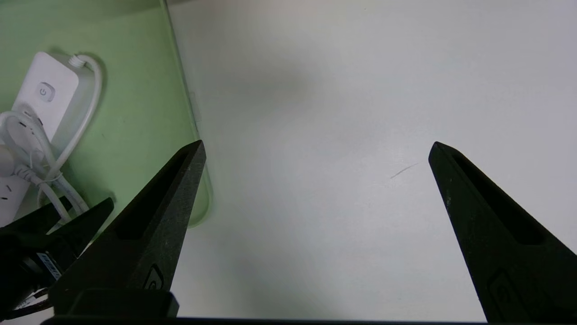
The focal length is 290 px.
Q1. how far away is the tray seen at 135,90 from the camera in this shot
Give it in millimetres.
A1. 306 millimetres

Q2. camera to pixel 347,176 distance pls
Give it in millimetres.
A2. 307 millimetres

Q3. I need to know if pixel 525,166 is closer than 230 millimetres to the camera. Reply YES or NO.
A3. NO

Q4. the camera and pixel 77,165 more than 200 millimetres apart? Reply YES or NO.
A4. YES

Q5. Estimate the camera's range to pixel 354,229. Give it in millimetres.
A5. 318 millimetres

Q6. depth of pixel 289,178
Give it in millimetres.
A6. 313 millimetres

